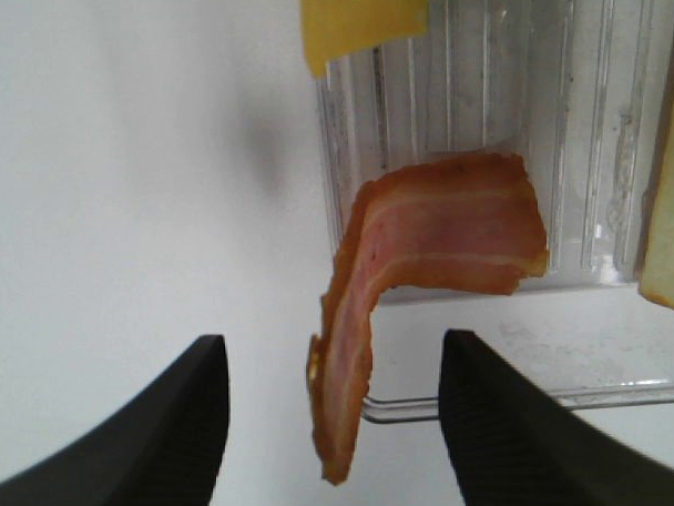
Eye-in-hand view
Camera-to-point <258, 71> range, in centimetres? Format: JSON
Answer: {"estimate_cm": 16.3}
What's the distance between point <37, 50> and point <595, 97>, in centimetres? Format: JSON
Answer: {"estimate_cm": 16.8}
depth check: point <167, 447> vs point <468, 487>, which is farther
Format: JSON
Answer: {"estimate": "point <468, 487>"}
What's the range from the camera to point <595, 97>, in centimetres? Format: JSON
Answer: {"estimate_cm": 16.6}
